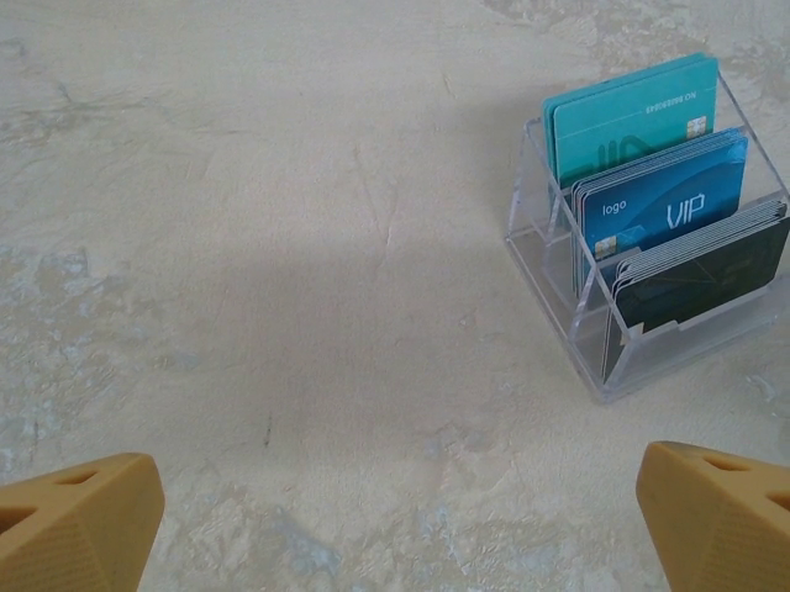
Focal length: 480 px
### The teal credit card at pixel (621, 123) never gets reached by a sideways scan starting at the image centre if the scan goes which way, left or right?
left

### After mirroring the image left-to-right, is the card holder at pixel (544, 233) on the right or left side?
left

